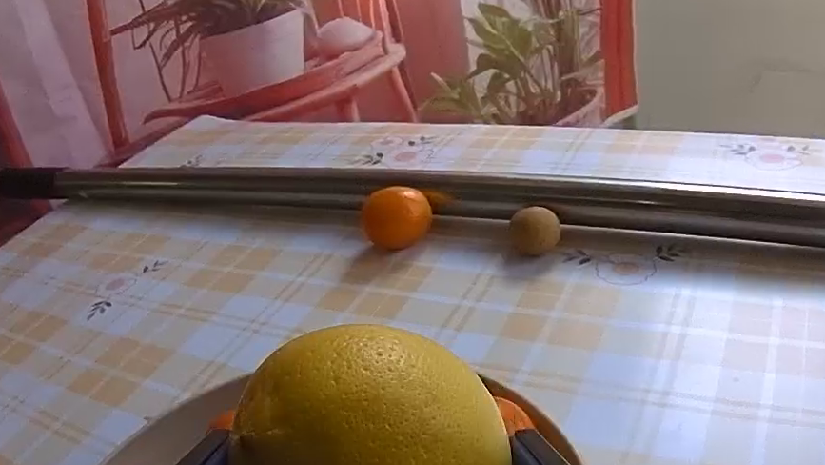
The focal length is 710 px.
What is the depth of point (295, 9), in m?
0.858
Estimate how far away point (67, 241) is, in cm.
53.8
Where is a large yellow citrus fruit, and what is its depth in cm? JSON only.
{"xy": [370, 450], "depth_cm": 10.9}
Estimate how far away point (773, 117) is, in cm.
123.0
